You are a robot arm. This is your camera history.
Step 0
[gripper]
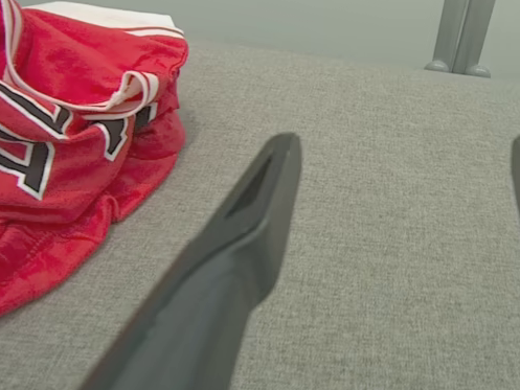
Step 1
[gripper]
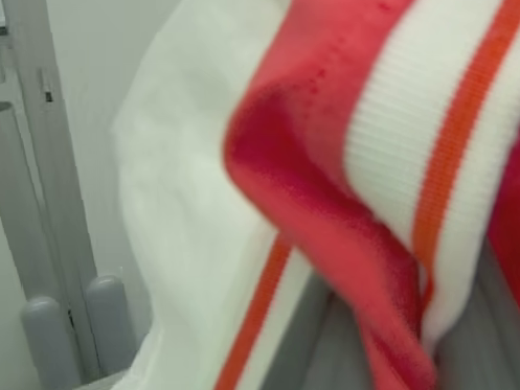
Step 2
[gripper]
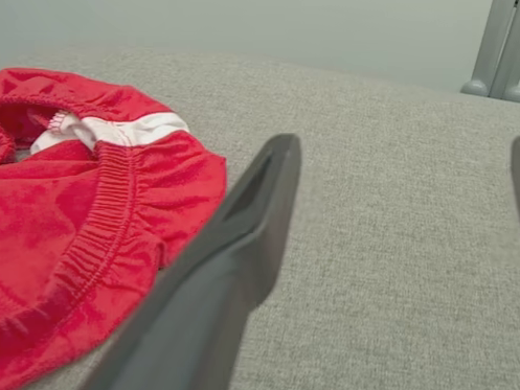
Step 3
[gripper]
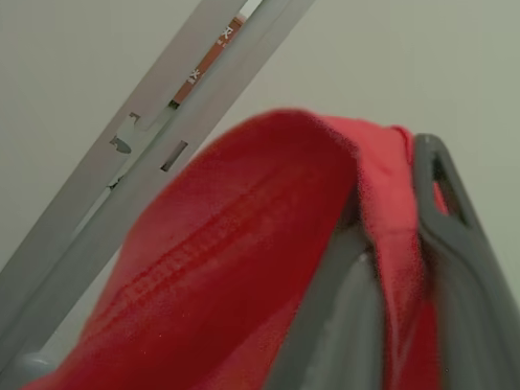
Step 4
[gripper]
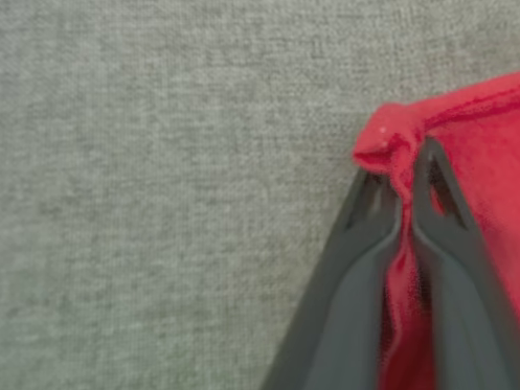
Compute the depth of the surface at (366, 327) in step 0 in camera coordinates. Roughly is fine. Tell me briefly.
224 millimetres, roughly.

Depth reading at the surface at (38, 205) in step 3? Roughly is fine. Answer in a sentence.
The depth is 514 millimetres.

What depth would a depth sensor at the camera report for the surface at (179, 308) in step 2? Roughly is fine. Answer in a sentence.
It's 74 millimetres away.

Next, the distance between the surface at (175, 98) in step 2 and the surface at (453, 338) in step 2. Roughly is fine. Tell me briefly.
Around 242 millimetres.

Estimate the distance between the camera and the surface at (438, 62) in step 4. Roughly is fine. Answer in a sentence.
I'd estimate 89 millimetres.

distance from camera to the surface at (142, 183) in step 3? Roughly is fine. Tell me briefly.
Approximately 529 millimetres.

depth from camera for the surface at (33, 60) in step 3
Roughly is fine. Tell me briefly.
Close to 452 millimetres.

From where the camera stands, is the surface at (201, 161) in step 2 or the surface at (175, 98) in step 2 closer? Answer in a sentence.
That's the surface at (201, 161) in step 2.

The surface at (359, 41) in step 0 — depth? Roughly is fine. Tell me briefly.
About 732 millimetres.

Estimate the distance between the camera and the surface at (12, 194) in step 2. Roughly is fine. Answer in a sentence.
I'd say 267 millimetres.

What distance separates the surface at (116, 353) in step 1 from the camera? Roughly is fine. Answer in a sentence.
It's roughly 742 millimetres from the lens.

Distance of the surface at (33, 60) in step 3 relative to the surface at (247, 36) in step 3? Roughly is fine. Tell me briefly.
About 173 millimetres, straight-line.

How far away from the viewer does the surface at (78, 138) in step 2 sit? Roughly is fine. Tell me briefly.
Estimated at 292 millimetres.

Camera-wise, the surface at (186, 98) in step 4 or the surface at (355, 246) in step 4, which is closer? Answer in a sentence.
Pretty sure it's the surface at (355, 246) in step 4.

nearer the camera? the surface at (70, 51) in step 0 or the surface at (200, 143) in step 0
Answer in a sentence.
The surface at (70, 51) in step 0 is closer.

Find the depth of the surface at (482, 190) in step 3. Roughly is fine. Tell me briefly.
Estimated at 634 millimetres.

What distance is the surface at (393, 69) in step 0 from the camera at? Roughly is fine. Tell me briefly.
435 millimetres, roughly.

